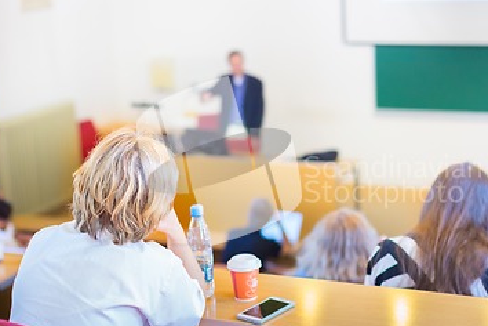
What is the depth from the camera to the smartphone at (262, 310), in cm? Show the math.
Opposite edges: (236, 317), (294, 304)
Physical size parallel to the image plane ≈ 17.3 cm
Apparent size = √((294 - 236)² + (317 - 304)²) = 59 px
Focal length ≈ 980 px
Depth = focal length × physical size / apparent size = 980 × 17.3 / 59 = 287.4 cm
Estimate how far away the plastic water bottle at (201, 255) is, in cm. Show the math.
Opposite edges: (191, 206), (212, 294)
Physical size parallel to the image plane ≈ 28.6 cm
Apparent size = √((212 - 191)² + (294 - 206)²) = 90 px
Depth = focal length × physical size / apparent size = 980 × 28.6 / 90 = 311.4 cm
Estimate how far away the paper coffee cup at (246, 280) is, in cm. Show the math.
Opposite edges: (244, 253), (244, 301)
Physical size parallel to the image plane ≈ 14.4 cm
Apparent size = 301 - 253 = 48 px
Depth = focal length × physical size / apparent size = 980 × 14.4 / 48 = 294.0 cm
